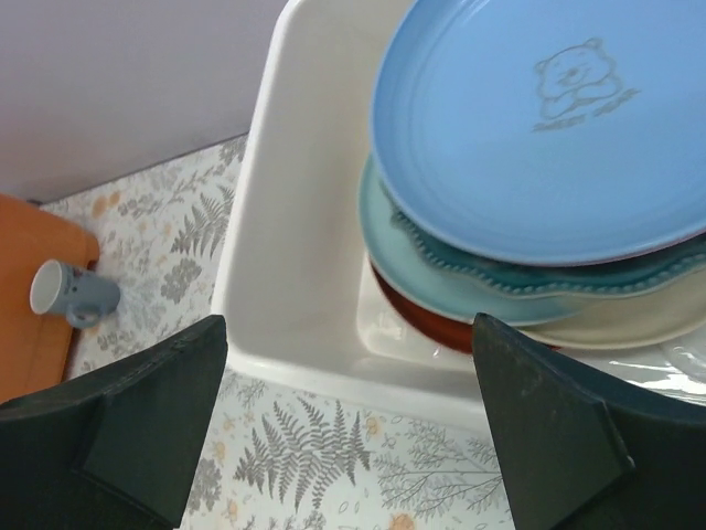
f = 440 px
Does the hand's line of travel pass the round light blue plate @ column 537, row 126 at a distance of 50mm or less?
no
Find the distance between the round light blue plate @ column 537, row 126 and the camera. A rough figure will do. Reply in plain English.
Approximately 208mm.
